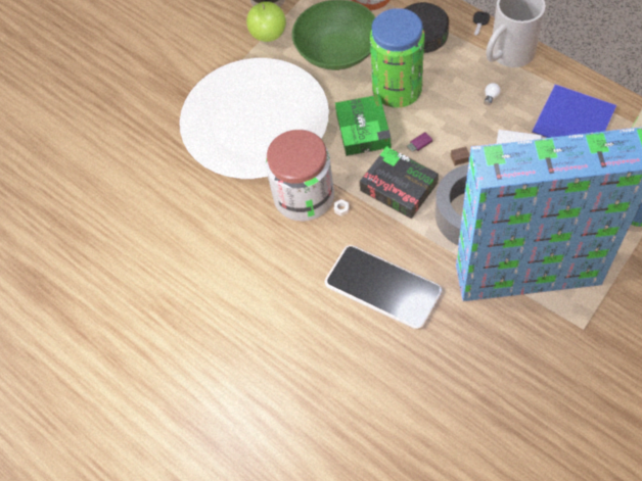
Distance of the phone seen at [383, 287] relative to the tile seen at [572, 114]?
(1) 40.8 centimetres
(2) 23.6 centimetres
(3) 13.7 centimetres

1

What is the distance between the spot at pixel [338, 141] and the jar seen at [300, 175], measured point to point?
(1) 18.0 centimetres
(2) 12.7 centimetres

1

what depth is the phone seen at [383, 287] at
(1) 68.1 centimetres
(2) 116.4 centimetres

2

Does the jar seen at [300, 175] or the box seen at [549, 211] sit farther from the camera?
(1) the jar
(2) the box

1

